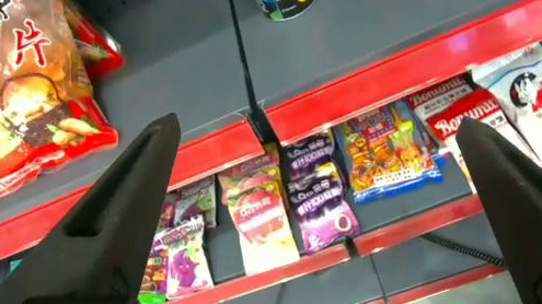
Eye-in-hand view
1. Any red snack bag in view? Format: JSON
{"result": true}
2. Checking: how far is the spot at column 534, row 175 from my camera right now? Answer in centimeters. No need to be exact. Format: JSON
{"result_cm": 9}
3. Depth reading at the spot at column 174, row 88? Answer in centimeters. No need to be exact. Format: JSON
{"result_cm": 39}
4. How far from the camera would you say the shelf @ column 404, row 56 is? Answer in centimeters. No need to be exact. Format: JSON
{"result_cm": 30}
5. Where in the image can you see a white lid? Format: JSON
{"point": null}
